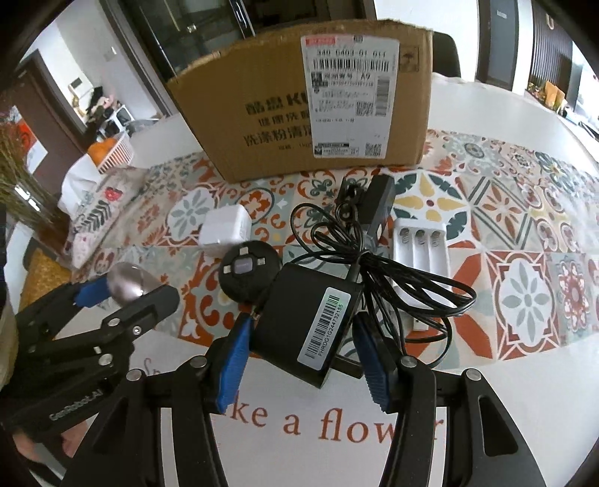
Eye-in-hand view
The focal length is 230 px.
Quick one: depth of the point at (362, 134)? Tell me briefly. Seen from the camera, the point at (362, 134) lies at a depth of 0.190 meters.
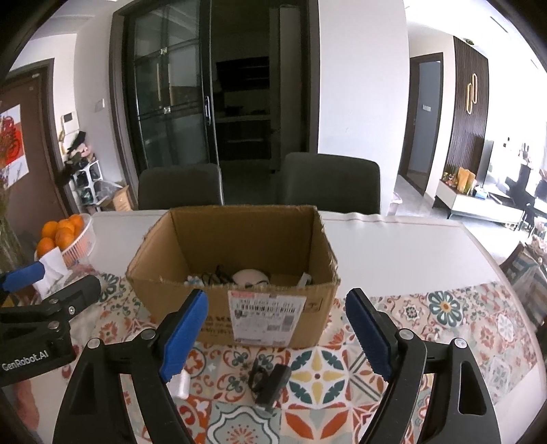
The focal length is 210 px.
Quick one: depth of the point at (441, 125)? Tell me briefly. Seen from the camera, the point at (441, 125) lies at a depth of 1.765 meters.
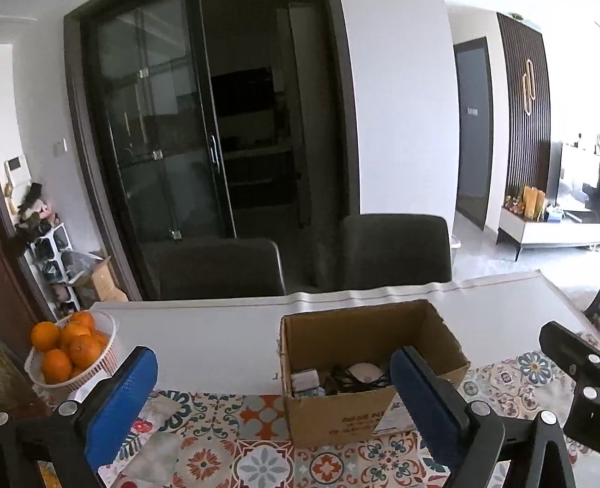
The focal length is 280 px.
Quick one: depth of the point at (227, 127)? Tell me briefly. Seen from the camera, the point at (227, 127) lies at a depth of 3.103 meters.
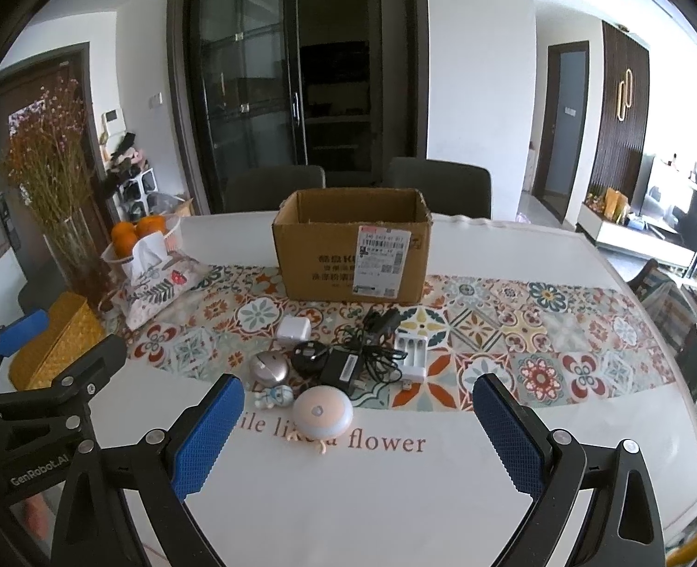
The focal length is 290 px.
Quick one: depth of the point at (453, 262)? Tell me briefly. Seen from the camera, the point at (453, 262) lies at a depth of 0.586 meters.
